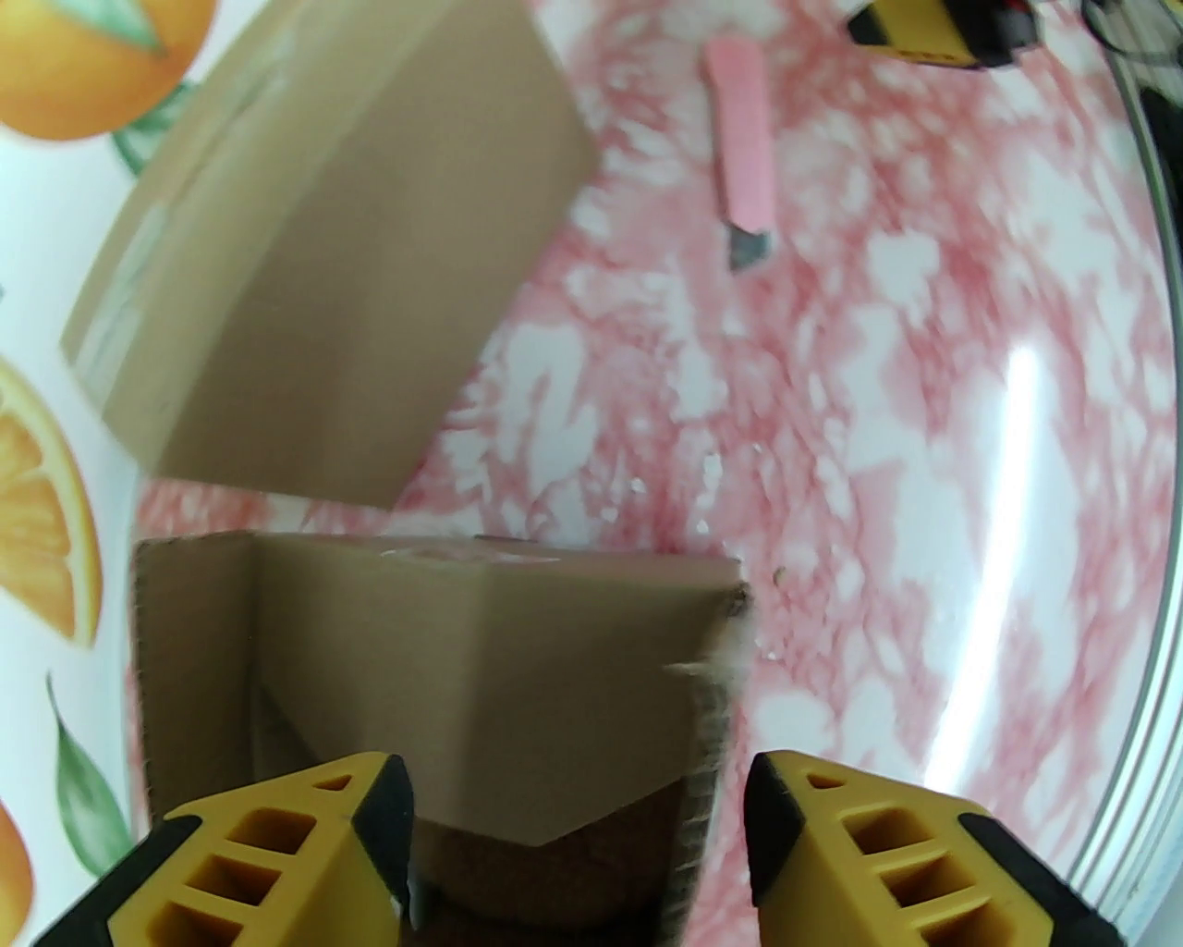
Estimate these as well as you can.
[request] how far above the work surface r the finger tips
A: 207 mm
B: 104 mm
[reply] A
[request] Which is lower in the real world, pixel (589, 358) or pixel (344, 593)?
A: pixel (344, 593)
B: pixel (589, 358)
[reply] B
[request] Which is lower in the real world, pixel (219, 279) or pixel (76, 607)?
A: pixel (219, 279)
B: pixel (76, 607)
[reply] B
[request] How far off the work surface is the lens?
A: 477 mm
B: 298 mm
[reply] B
